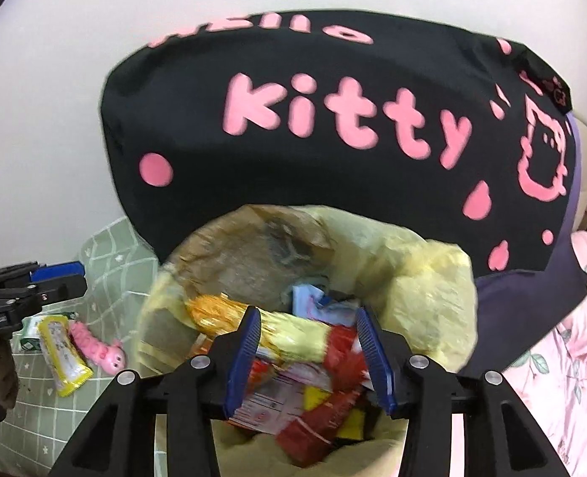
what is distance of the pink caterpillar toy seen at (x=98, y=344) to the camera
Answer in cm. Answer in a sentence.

From the lens, the pink caterpillar toy seen at (x=98, y=344) is about 24.3 cm away.

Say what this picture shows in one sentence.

A black gripper is positioned over a black and pink bin lined with a yellowish bag that contains discarded wrappers.

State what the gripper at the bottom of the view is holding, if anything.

Nothing, its fingers are apart.

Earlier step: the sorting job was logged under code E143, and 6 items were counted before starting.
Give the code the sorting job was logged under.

The sorting job was logged under code E143.

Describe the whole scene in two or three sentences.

A black container with pink lettering reading "kitty" is lined with a translucent yellowish bag holding crumpled wrappers and packaging. Black gripper fingers are in front of it, and part of another black gripper with a blue piece is at the left edge. A few small items lie on a green checked cloth on the left, and a pale pink floral fabric is on the right.

